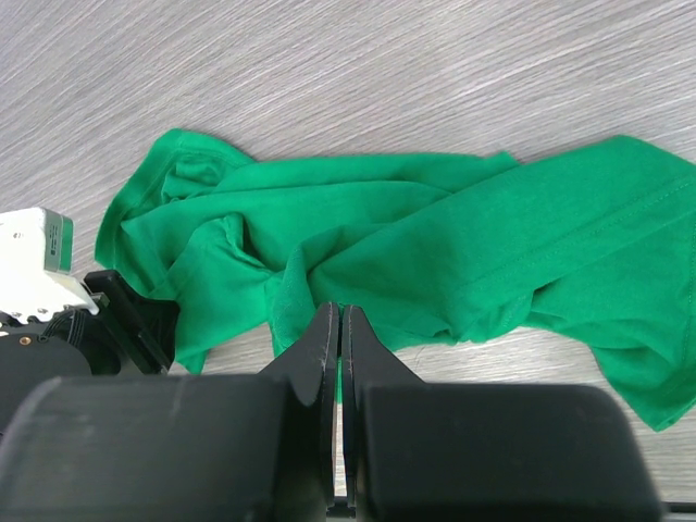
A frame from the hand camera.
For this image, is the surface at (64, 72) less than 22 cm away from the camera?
No
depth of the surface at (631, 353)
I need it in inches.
9.9 in
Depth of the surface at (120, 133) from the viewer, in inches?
16.1 in
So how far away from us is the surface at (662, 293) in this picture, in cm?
23.7 cm
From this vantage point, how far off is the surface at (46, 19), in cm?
42.7 cm
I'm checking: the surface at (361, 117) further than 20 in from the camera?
No
